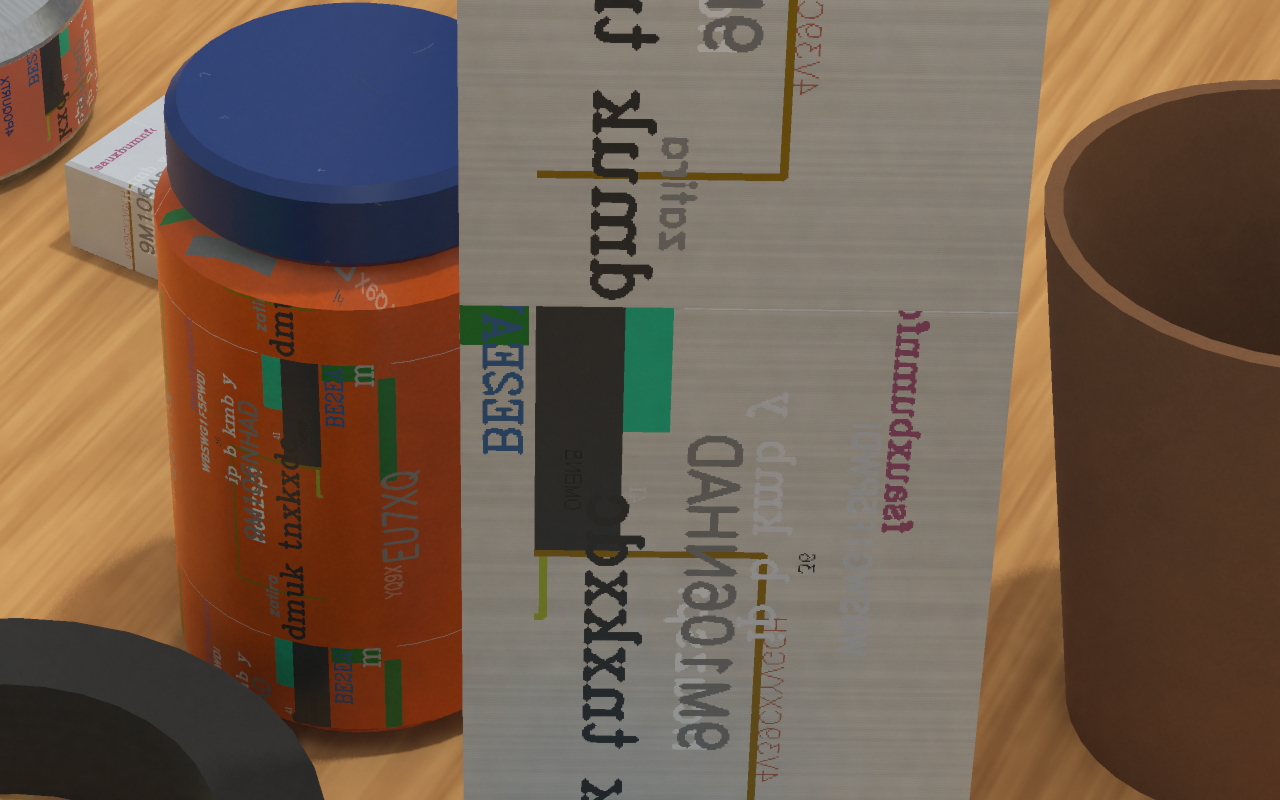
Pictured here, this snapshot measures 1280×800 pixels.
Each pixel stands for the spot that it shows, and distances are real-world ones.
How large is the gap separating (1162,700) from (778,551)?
0.141 m

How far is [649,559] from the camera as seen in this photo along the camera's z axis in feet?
1.598

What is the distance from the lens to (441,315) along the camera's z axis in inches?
22.77

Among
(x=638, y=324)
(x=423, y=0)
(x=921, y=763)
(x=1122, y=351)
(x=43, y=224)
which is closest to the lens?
(x=638, y=324)

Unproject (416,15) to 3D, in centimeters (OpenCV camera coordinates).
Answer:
(-3.7, -6.3, 60.7)

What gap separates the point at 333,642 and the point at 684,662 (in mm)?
129

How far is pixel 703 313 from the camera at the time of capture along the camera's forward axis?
1.522 feet

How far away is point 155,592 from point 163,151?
11.6cm

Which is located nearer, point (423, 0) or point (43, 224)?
point (43, 224)

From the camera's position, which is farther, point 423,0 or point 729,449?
point 423,0

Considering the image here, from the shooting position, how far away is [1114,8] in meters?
0.836

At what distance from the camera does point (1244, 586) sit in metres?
0.582

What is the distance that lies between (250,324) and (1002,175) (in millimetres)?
165

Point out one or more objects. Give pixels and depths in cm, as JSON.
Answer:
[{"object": "jar", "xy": [318, 360], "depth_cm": 57.9}]

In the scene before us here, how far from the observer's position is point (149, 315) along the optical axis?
73.1 cm

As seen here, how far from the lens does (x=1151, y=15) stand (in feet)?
2.736

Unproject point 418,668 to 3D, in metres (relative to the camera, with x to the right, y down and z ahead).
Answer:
(-0.037, 0.045, 0.618)

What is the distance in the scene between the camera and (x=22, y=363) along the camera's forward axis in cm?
71.7
